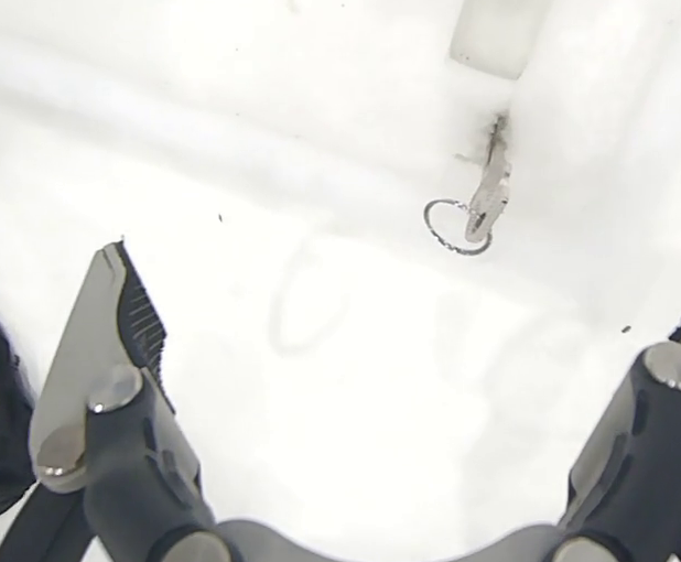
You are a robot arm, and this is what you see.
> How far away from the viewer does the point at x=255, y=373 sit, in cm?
27.4 cm
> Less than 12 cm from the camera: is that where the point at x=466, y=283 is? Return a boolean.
false
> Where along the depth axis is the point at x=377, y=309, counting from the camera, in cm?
23.5 cm
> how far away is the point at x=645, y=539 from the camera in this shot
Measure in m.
0.065 m
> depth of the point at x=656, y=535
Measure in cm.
6.5 cm
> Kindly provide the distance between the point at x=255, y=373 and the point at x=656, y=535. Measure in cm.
22.4 cm
